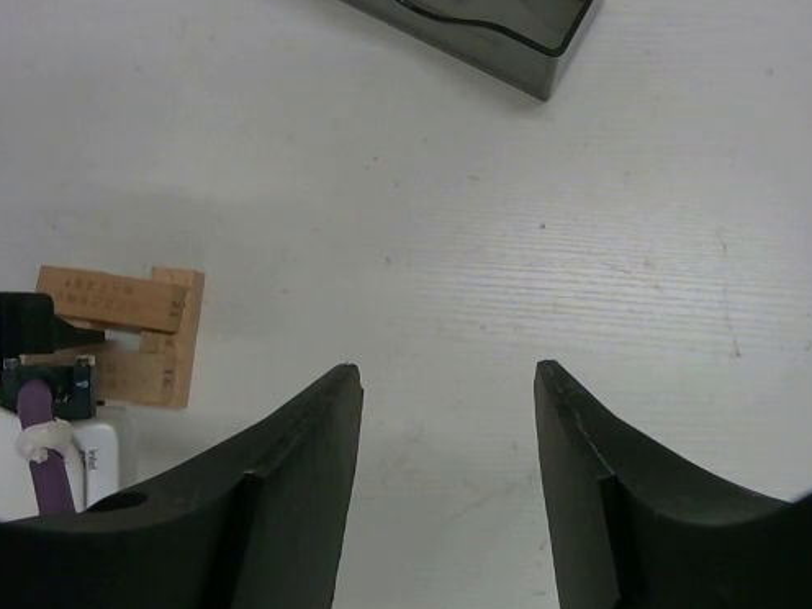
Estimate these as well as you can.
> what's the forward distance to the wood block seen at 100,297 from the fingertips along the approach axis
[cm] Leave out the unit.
13.2
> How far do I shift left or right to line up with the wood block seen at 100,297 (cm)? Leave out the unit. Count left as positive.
18.5
